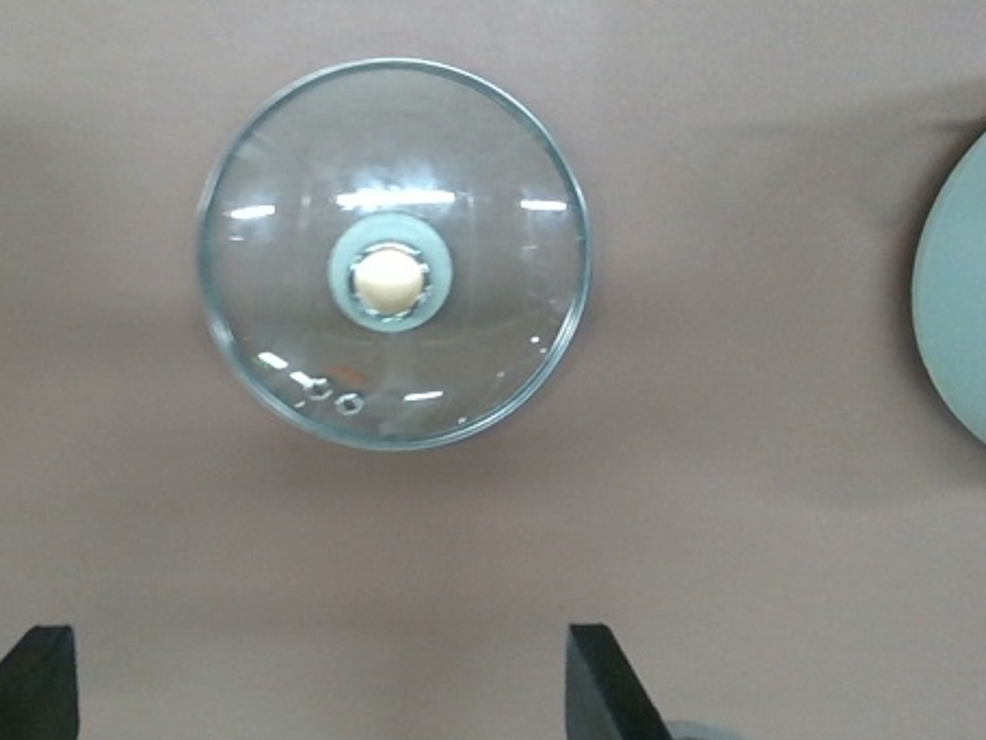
the lid at pixel (396, 232) depth from viewpoint:
48.1 cm
the lid at pixel (396, 232) measured width:
23.7 cm
